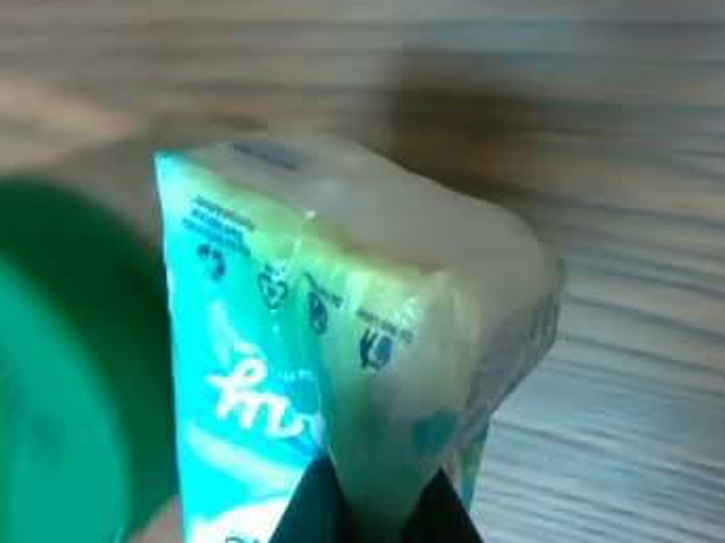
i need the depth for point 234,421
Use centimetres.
About 10.1 centimetres

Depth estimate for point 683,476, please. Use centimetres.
About 16.1 centimetres

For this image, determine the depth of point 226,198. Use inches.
About 3.6 inches

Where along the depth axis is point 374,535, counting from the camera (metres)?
About 0.083 metres

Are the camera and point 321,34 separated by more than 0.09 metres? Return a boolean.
True

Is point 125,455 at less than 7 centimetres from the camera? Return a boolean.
False

